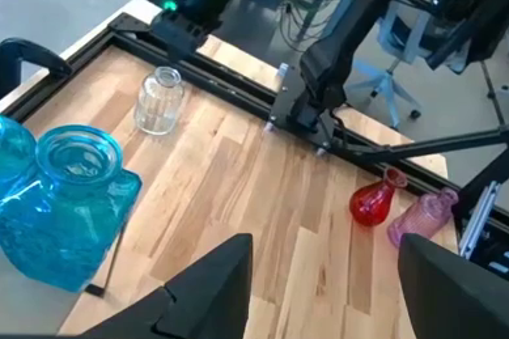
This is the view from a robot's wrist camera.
Suppose the picture is rotated 270 degrees clockwise. Is the blue vase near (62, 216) then in the top or bottom half?
Answer: bottom
Suppose the blue vase gets bumped rightward in the photo. Does that move it toward the centre?
Answer: yes
